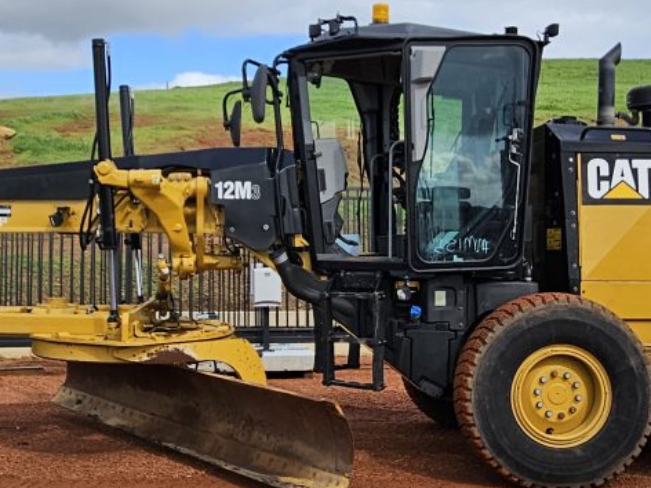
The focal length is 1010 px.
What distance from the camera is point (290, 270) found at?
6316 millimetres

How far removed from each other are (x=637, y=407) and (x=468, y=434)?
968 mm

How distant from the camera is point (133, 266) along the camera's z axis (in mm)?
7543

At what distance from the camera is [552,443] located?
5789 millimetres

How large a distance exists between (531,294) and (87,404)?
336 centimetres

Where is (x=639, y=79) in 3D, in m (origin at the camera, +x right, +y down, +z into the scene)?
(15.72, -8.27, 50.43)

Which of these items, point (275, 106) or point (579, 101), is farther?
point (579, 101)

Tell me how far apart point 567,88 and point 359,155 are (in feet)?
136

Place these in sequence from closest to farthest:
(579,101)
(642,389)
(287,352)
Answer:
(642,389) → (287,352) → (579,101)

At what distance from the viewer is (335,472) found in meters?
5.46

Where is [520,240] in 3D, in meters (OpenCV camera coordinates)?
(1.19, -0.02, 6.16)

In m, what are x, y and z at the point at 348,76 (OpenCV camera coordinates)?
(0.14, -1.05, 6.26)

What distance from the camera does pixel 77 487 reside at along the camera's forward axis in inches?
227

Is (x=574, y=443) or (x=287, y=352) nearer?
(x=574, y=443)

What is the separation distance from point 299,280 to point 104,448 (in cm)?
175

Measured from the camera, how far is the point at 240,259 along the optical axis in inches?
251

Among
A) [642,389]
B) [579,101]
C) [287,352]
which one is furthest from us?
[579,101]

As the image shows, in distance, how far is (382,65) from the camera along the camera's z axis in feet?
20.2

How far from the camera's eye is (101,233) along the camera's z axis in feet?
20.4

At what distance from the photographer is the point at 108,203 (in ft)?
20.3

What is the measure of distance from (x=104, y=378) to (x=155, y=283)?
4.29 feet

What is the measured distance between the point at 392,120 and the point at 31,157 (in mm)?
24047
